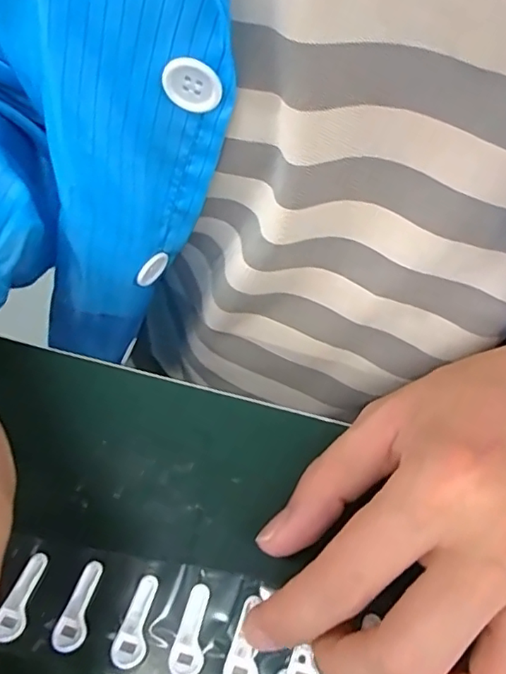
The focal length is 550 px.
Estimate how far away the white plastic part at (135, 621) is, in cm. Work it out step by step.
Endpoints: (154, 575), (122, 670)
Physical size ≈ 3.4 cm
Size in pixels = √((154 - 122)² + (670 - 575)²) = 100 px
Distance from the camera = focal length · physical size / size in pixels = 550 · 3.4 / 100 = 18.7 cm
